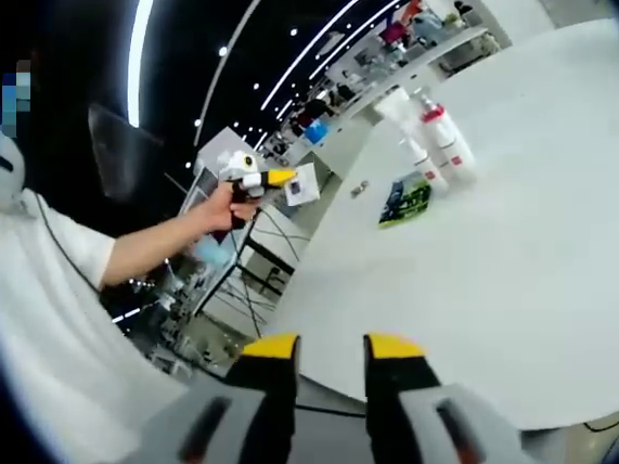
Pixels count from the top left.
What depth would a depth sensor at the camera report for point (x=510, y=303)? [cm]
16.1 cm
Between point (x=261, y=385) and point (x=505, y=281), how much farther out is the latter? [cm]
11.3 cm
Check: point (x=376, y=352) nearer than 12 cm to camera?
Yep
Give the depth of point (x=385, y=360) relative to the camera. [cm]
7.9 cm
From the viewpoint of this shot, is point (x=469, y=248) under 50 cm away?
Yep
